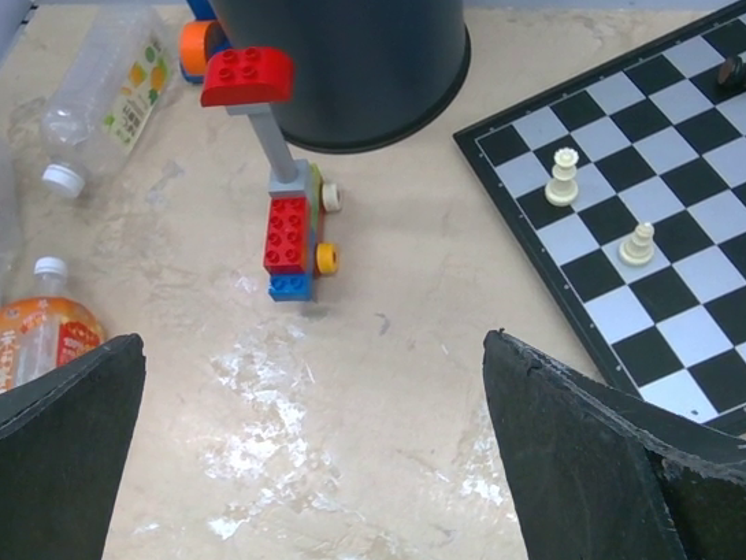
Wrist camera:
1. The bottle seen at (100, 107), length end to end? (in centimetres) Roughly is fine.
23 cm.
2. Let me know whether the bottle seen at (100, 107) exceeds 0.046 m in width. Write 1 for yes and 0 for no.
1
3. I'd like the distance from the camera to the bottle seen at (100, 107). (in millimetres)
620 mm.
